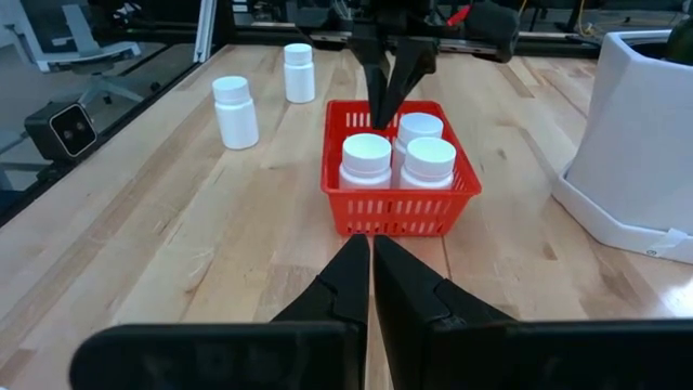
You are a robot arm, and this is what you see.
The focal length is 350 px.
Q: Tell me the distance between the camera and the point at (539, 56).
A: About 67.7 centimetres.
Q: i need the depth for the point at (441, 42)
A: About 29.5 centimetres.
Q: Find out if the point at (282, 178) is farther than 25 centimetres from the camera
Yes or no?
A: Yes.
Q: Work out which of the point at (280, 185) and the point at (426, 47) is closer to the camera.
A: The point at (426, 47).
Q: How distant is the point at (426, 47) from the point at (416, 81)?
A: About 4.5 centimetres.
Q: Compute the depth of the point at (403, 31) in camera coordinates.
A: About 29.6 centimetres.
